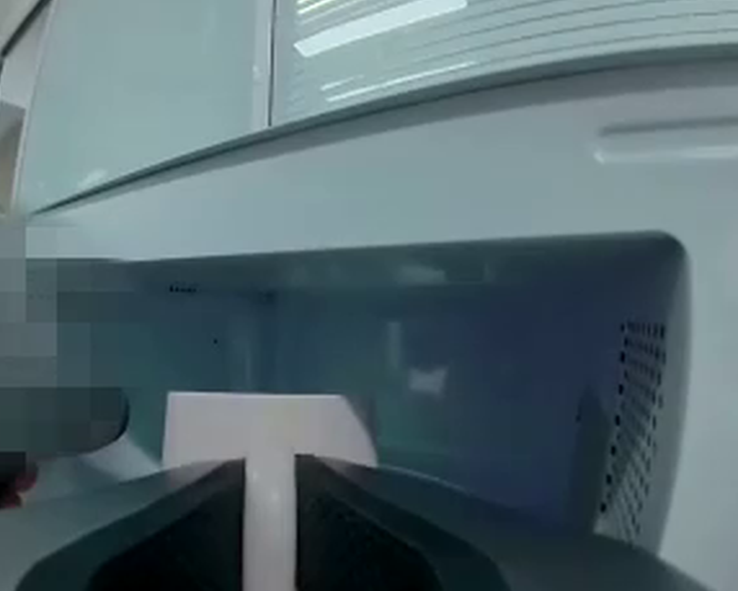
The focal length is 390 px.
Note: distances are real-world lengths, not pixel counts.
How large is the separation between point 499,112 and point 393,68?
448 millimetres

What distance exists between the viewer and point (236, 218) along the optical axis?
0.123 m

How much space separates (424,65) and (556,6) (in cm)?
17.0

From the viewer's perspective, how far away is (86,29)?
89.7 cm

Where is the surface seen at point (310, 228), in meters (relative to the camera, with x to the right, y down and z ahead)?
(-0.017, -0.020, 0.115)

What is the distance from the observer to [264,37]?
21.62 inches

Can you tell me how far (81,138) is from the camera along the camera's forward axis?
0.834 metres

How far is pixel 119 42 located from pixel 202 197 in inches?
42.73

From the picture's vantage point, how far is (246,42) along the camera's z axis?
1.884 feet

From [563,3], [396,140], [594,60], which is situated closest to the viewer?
[594,60]

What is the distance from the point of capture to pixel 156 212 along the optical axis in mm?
139

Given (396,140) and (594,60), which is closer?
(594,60)

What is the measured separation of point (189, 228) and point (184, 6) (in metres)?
0.869

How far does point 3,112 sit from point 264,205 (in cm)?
265.3

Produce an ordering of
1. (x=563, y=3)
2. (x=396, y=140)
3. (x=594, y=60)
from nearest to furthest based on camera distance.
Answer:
(x=594, y=60)
(x=396, y=140)
(x=563, y=3)

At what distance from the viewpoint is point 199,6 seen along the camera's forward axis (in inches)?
25.17

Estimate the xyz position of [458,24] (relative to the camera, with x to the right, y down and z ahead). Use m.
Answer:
(0.122, -0.329, 0.427)

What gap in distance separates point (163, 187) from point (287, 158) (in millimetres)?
59

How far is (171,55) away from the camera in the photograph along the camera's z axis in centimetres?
66.9

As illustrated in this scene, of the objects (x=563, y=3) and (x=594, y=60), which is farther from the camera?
(x=563, y=3)

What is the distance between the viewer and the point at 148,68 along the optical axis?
70.8 cm

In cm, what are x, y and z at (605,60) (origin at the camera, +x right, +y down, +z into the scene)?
(5.5, -5.1, 7.6)
